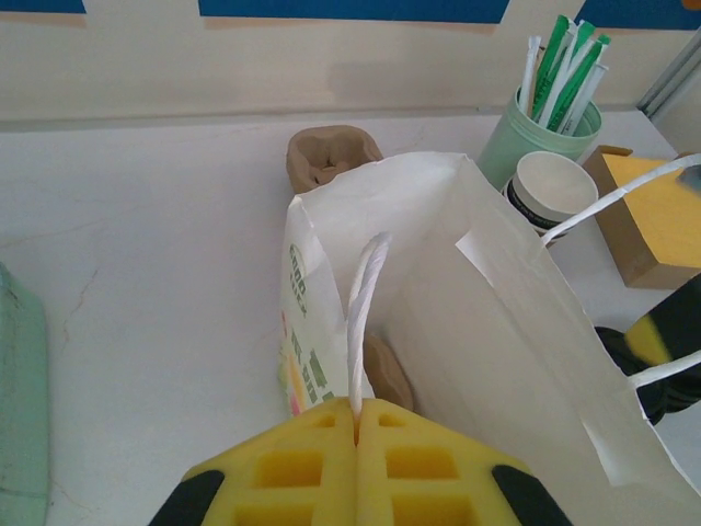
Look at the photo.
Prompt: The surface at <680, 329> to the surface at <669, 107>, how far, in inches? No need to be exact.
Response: roughly 31 inches

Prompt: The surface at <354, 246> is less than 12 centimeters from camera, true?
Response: no

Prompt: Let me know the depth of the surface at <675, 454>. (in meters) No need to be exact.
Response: roughly 0.44 meters

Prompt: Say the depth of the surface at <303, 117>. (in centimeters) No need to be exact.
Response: roughly 66 centimeters

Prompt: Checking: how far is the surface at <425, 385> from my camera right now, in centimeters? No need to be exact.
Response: roughly 36 centimeters

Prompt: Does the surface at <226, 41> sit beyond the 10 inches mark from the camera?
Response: yes

